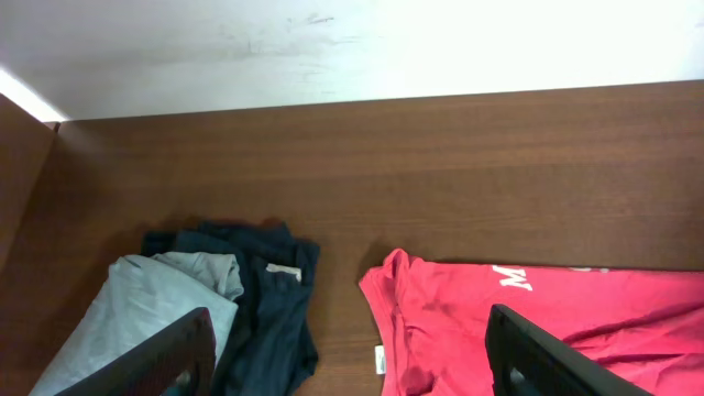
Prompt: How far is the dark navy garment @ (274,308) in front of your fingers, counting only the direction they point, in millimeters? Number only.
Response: 263

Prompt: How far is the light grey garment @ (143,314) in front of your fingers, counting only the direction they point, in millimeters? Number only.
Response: 231

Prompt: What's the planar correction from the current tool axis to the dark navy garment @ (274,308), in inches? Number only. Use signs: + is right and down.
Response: -3.8, 9.5

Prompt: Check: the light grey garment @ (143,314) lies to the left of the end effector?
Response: yes

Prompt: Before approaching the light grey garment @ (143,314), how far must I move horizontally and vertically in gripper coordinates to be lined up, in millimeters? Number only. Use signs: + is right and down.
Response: -237, 222

